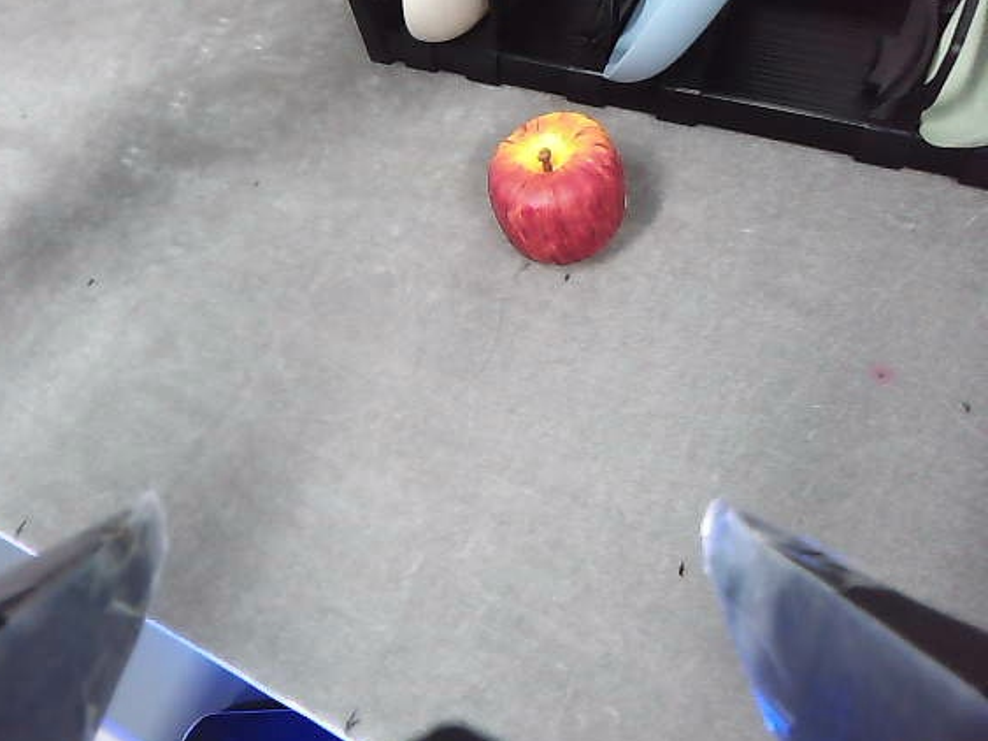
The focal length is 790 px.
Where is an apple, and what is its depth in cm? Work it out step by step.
Pixel: (558, 187)
Edges: (525, 121), (592, 255)
Span in the image = sqrt((592 - 525)^2 + (255 - 121)^2) = 150 px
Physical span: about 7.6 cm
Depth = focal length * physical span / span in the image = 790 * 7.6 / 150 = 40.0 cm
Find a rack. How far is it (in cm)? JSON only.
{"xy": [778, 55], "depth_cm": 45.8}
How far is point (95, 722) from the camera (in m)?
0.110
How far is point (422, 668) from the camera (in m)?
0.361
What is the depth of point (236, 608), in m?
0.390
